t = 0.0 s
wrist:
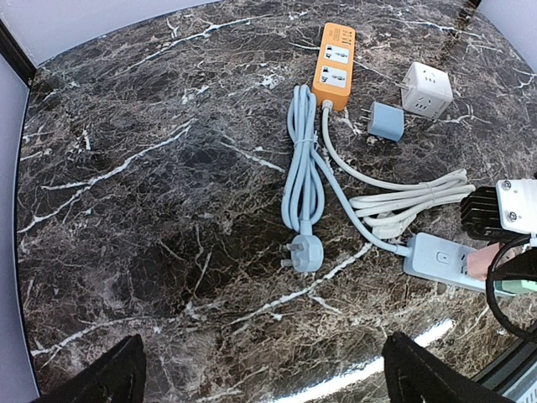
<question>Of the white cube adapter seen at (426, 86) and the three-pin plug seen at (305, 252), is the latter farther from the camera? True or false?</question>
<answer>False</answer>
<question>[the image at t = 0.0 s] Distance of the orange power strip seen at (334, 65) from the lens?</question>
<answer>0.346 meters</answer>
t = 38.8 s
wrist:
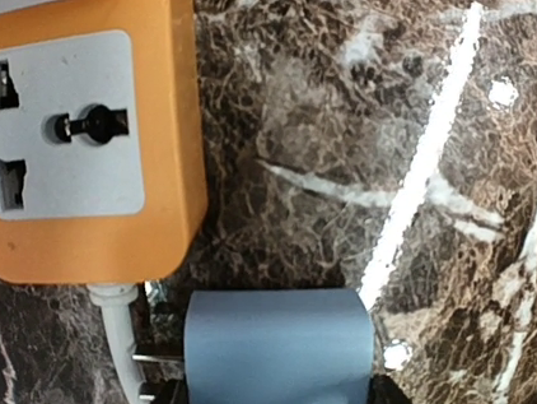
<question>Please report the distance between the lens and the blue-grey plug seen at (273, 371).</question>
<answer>0.091 meters</answer>
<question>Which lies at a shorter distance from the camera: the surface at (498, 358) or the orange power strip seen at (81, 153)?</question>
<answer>The orange power strip seen at (81, 153)</answer>
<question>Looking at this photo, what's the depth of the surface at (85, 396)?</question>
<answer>0.123 meters</answer>
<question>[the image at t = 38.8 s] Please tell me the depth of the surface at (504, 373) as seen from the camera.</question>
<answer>0.128 meters</answer>
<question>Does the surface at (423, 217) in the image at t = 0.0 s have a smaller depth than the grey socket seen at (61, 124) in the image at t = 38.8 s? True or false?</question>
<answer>False</answer>
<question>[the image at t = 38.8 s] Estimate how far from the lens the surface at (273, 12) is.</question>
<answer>0.100 meters</answer>
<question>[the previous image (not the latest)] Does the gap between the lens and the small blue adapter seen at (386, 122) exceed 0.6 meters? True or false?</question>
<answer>False</answer>
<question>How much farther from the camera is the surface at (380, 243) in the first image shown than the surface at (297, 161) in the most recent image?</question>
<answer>0.173 meters</answer>
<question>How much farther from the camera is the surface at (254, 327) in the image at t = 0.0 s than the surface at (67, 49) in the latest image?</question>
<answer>0.198 meters</answer>
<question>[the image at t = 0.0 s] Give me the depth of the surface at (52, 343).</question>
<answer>0.249 meters</answer>
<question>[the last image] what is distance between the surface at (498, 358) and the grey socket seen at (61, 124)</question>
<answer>0.144 meters</answer>
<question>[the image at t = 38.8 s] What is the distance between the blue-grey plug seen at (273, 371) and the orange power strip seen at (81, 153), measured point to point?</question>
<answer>0.060 meters</answer>
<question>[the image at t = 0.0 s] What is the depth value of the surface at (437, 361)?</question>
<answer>0.066 meters</answer>
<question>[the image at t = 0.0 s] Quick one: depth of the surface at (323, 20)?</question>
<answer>0.432 meters</answer>
